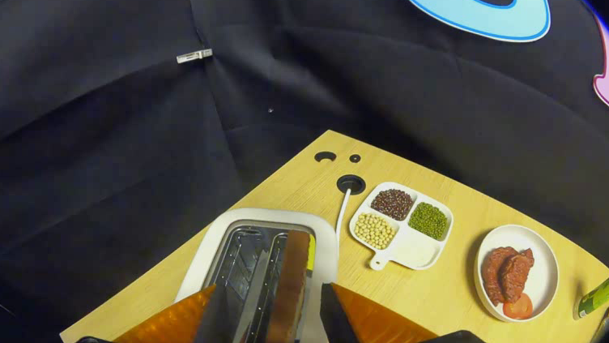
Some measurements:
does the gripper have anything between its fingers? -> there's a flat brown slab that looks like a slice of bread between the orange fingers.
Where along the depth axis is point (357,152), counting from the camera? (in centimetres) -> 61.8
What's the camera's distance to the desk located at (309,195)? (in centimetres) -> 50.1
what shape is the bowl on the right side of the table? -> round
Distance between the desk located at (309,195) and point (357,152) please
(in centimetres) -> 19.6
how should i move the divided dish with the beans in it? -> keep it level so nothing spills
